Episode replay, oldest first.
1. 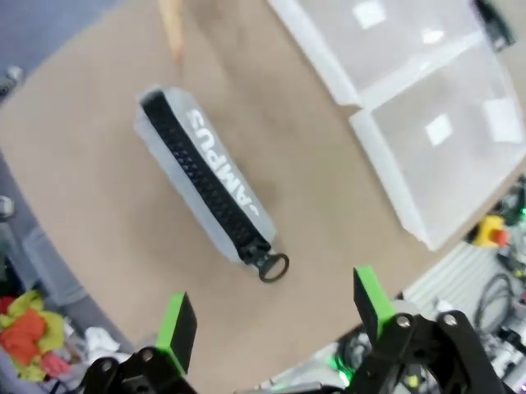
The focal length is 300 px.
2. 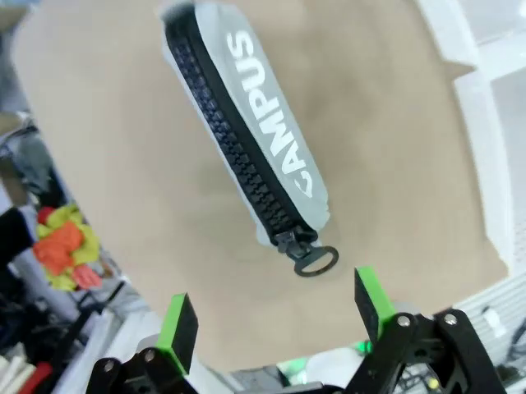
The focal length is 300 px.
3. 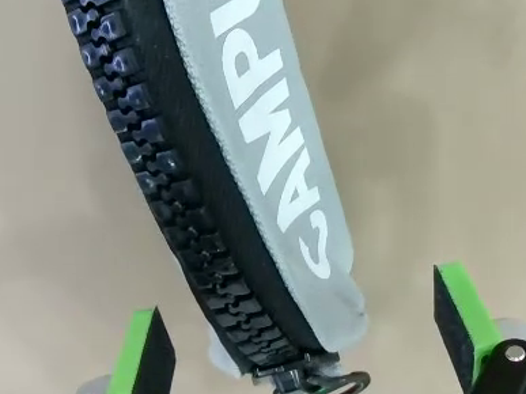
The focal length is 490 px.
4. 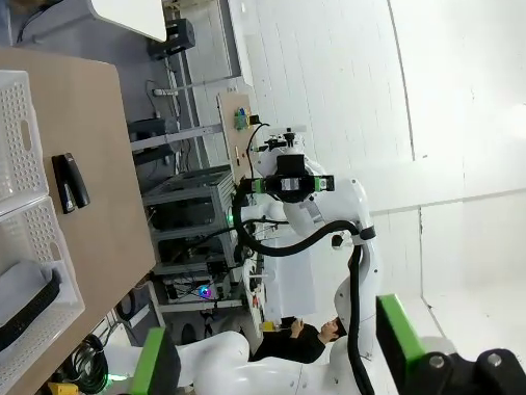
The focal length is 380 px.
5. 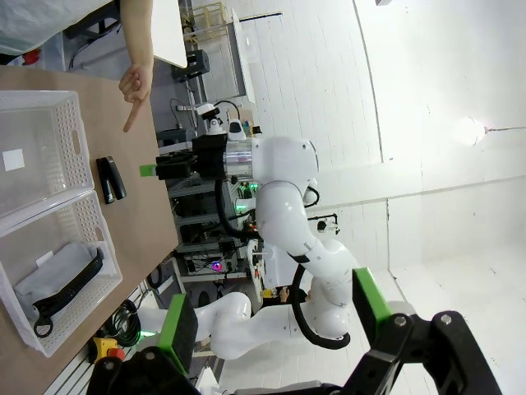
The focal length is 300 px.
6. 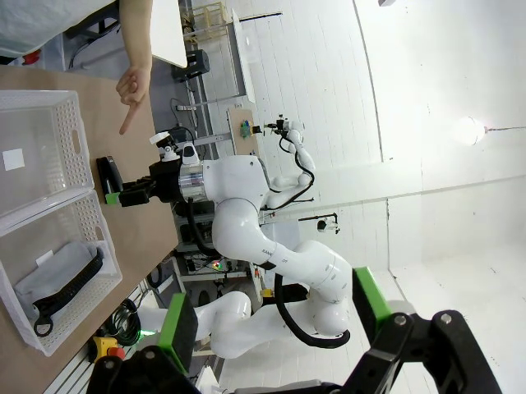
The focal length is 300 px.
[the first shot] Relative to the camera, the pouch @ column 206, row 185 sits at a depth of 28 cm.
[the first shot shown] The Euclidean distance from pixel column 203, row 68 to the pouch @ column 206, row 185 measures 17 cm.
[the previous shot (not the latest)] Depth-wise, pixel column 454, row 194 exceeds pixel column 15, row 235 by 361 cm.
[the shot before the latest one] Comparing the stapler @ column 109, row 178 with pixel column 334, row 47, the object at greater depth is pixel column 334, row 47.
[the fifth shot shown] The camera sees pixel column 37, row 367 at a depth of 37 cm.
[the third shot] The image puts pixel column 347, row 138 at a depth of 21 cm.
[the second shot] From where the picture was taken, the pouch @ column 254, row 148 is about 18 cm away.
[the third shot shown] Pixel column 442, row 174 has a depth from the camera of 22 cm.
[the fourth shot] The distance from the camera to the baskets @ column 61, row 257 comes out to 58 cm.
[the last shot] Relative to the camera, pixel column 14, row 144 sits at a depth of 41 cm.
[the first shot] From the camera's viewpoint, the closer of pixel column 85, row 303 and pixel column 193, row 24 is pixel column 193, row 24.
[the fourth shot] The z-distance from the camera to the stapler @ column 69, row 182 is 68 cm.
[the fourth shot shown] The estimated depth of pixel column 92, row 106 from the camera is 84 cm.
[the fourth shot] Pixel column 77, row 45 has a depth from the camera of 215 cm.
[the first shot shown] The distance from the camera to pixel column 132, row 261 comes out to 37 cm.
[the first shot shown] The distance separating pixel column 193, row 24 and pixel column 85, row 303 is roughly 138 cm.
